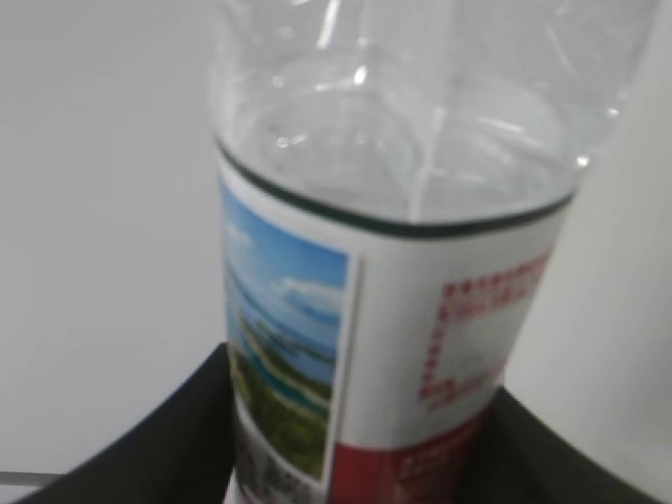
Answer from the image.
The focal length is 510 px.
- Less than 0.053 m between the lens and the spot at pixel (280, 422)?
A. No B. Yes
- A
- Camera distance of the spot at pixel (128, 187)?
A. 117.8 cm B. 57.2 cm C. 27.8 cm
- C
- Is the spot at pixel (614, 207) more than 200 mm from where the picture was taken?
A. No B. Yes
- B
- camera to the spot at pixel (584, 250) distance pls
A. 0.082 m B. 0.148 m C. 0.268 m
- C
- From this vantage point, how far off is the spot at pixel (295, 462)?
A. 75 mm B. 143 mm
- A
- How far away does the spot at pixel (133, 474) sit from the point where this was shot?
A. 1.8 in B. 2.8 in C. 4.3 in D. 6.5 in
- B
